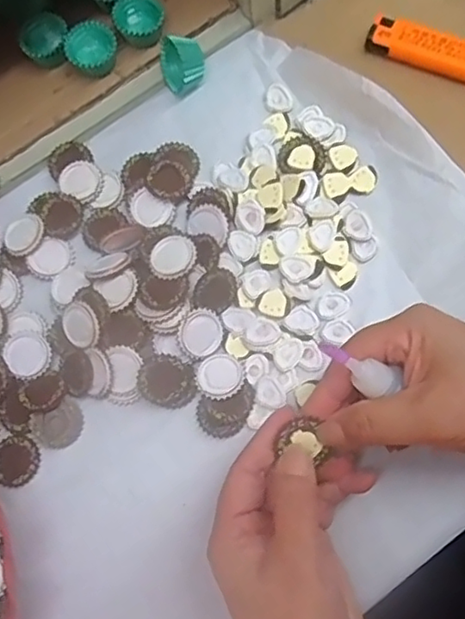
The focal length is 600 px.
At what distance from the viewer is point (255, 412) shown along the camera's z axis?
33.6 cm

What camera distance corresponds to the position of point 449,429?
0.851 feet

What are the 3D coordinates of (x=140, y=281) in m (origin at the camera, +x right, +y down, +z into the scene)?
(-0.053, -0.015, 0.349)

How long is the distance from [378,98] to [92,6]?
19.5 cm

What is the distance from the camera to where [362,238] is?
358 millimetres

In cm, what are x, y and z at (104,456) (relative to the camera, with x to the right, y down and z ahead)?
(-7.3, 8.4, 34.0)

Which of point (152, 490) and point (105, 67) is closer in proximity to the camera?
point (152, 490)

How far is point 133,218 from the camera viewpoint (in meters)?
0.375

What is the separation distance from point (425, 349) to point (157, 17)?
0.922 ft

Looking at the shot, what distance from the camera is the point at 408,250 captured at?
35.5 centimetres

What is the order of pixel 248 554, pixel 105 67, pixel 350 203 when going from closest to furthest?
pixel 248 554
pixel 350 203
pixel 105 67

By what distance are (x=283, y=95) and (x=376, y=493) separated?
250 millimetres

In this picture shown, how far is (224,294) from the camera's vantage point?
35.5cm

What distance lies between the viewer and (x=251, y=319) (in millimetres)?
348

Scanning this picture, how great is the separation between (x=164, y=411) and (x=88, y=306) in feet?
0.242

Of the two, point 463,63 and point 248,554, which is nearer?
point 248,554

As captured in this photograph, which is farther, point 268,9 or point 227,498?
point 268,9

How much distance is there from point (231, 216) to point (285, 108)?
0.273 ft

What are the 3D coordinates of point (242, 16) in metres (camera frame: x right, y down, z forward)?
(0.007, -0.194, 0.418)

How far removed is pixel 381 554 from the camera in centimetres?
30.6

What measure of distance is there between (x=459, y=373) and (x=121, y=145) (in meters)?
0.253

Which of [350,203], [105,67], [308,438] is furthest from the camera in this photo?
[105,67]

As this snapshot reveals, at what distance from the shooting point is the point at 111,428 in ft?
1.128
